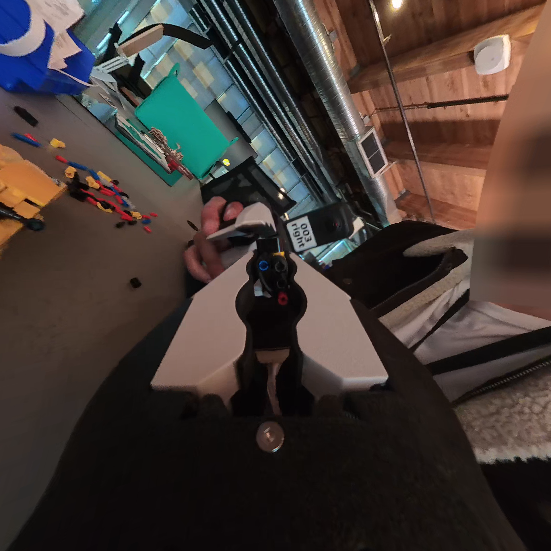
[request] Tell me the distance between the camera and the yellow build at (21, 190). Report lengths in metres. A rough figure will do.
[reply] 0.13
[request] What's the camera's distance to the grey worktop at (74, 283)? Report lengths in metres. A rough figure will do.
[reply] 0.18
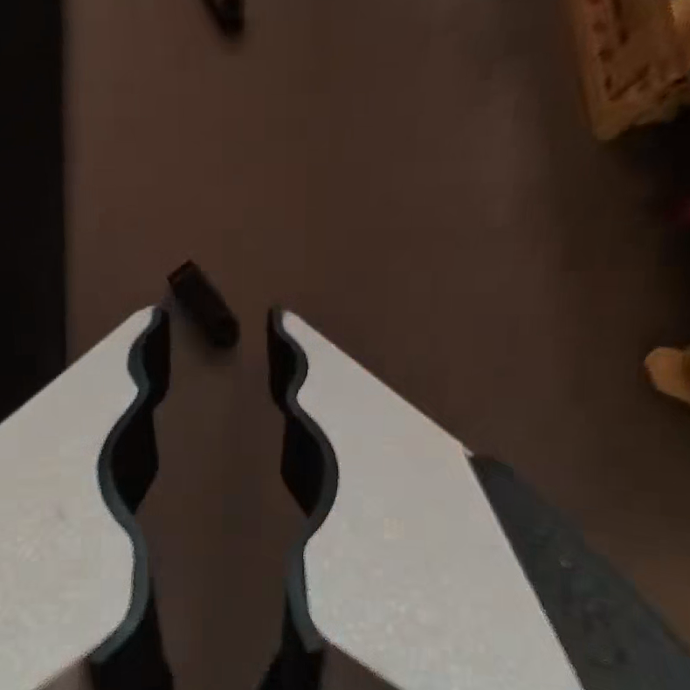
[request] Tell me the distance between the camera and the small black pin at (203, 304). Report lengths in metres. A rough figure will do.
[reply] 0.17
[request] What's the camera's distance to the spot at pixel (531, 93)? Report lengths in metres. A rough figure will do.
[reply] 0.20
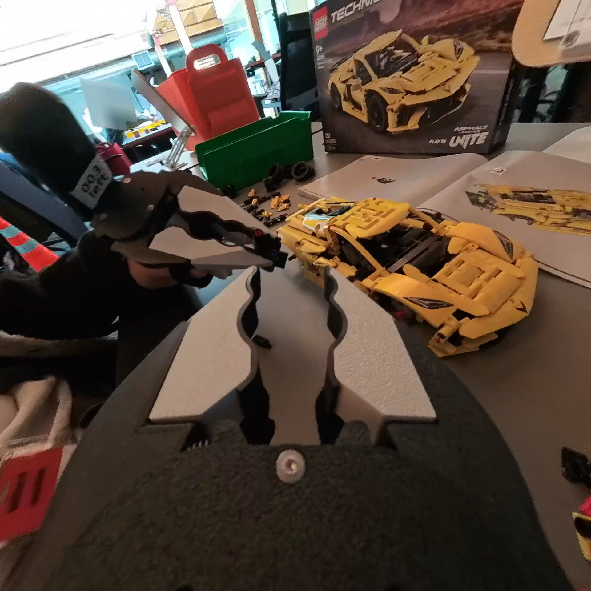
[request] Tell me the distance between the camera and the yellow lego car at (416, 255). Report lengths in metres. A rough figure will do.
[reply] 0.22
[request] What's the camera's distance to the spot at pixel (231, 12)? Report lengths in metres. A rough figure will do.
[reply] 4.50
